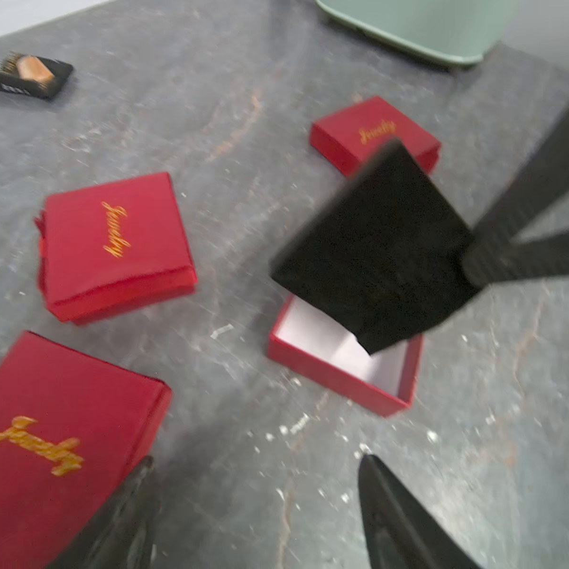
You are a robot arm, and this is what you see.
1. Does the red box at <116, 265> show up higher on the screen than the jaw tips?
Yes
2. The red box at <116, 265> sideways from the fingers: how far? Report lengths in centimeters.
8.5 centimeters to the left
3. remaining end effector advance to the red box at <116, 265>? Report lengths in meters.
Approximately 0.115 meters
